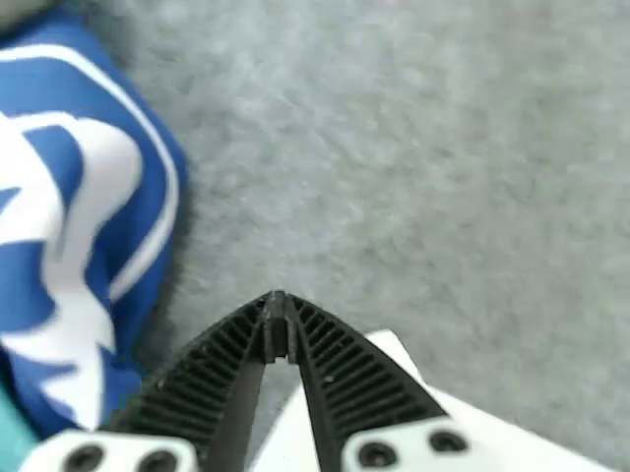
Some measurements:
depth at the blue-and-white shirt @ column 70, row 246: 10.5 centimeters
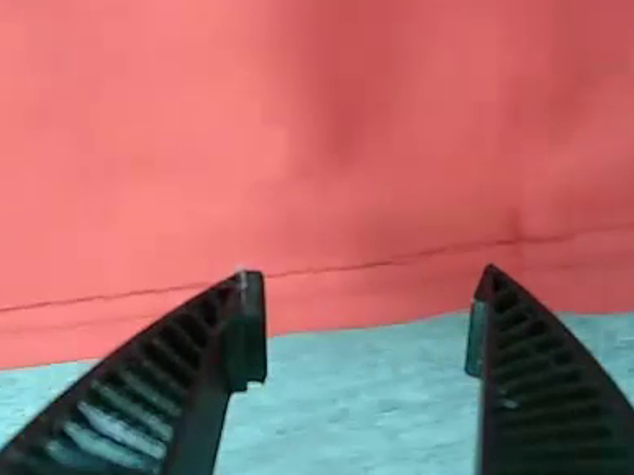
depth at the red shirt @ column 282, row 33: 13.4 centimeters
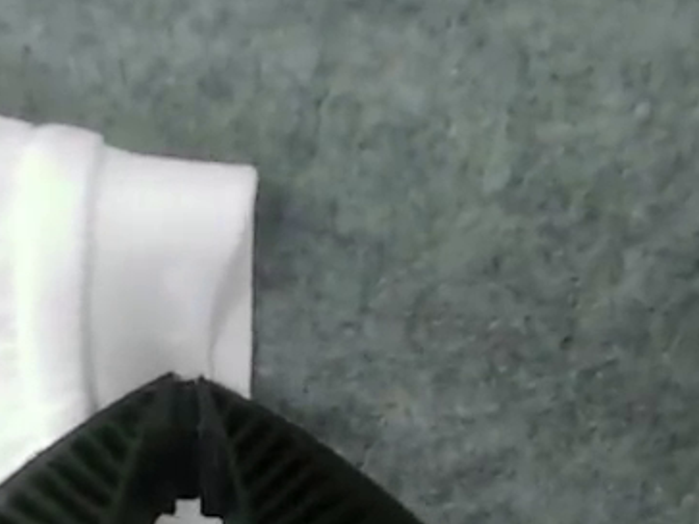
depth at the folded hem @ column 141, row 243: 10.8 centimeters
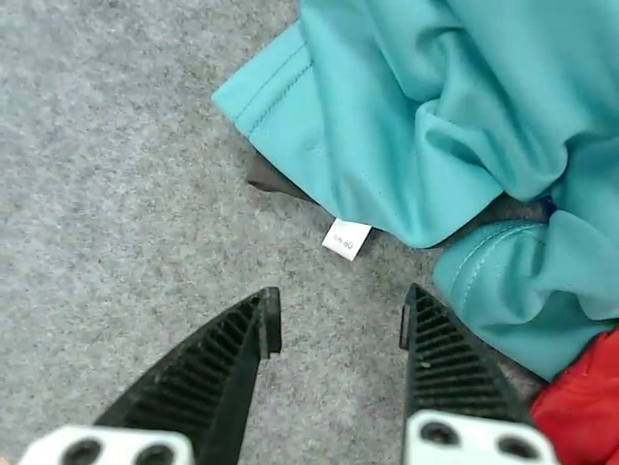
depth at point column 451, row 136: 13.1 centimeters
